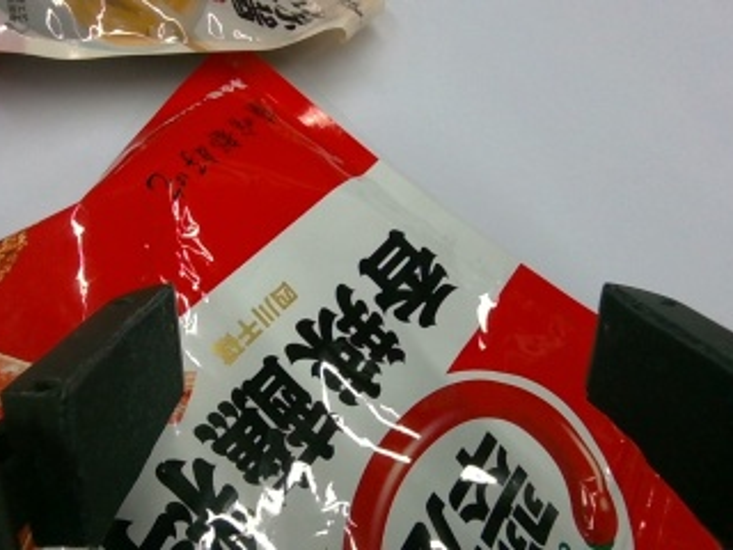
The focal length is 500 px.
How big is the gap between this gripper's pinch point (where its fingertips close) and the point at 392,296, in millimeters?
28

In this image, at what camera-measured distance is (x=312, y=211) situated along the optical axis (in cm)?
13.8

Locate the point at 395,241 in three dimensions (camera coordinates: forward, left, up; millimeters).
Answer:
(147, -8, 10)

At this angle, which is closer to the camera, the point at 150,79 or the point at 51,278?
the point at 51,278

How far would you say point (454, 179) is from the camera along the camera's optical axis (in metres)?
0.178

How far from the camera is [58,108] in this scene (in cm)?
15.3

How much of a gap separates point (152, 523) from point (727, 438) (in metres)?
0.099

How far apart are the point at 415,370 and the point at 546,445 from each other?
39 millimetres

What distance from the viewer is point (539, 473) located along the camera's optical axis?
0.416 feet

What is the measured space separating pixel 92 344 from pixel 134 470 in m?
0.020

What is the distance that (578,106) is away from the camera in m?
0.217

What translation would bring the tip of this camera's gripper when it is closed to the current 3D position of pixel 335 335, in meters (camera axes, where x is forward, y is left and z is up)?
(0.016, 0.011, -0.009)

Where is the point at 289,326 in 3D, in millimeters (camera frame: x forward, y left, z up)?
(125, 19, -13)

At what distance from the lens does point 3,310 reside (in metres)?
0.096

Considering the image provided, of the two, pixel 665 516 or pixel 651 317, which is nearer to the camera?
pixel 651 317

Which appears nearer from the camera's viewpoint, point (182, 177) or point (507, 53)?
point (182, 177)

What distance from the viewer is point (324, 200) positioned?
5.58 inches

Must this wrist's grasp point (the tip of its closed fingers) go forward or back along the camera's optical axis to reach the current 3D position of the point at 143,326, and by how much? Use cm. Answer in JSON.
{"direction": "back", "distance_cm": 3.7}

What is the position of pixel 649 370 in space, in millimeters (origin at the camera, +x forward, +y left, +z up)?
(82, -45, -15)

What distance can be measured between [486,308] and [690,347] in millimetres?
77

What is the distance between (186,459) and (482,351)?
0.083 meters

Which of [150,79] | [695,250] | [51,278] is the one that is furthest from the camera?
[695,250]

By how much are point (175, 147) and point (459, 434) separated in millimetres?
104

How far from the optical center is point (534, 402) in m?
0.138

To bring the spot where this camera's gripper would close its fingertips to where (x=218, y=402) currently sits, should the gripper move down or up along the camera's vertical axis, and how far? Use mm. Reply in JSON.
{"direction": "down", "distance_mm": 22}

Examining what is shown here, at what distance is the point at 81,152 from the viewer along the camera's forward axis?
0.484 feet

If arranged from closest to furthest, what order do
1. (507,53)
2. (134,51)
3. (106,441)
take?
(106,441), (134,51), (507,53)
